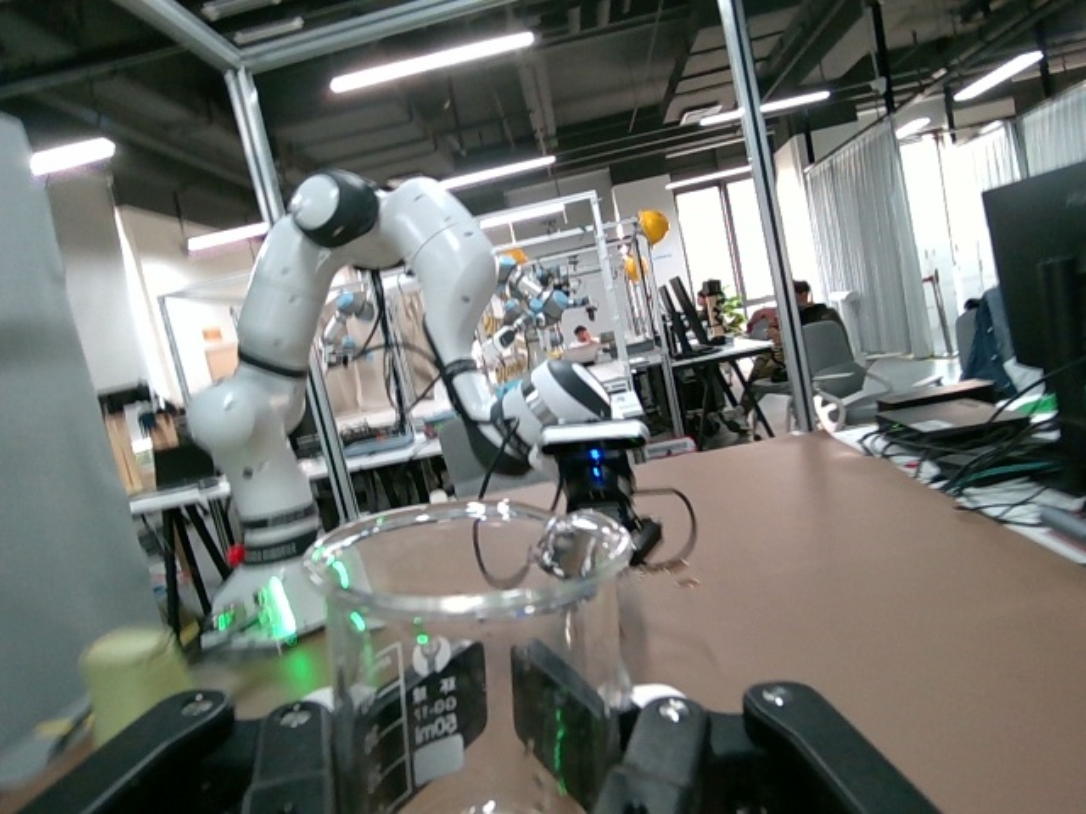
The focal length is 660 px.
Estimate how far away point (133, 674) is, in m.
0.395
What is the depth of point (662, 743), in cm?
10.5
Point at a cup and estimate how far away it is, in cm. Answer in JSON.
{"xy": [481, 687], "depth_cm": 9.3}
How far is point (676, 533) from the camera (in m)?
1.085
